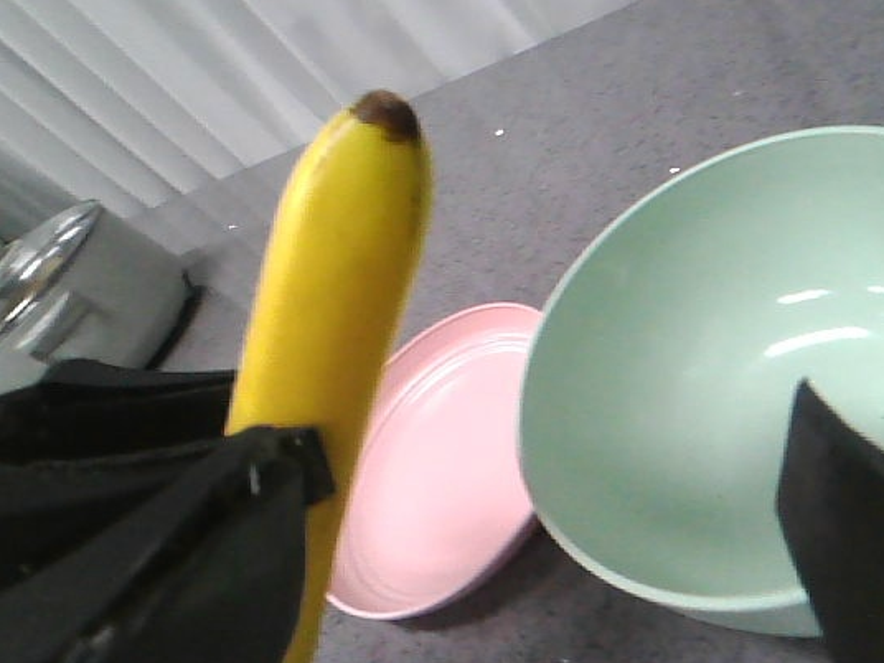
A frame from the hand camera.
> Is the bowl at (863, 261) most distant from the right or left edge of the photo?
Left
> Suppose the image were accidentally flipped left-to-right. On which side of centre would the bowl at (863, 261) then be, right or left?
Left
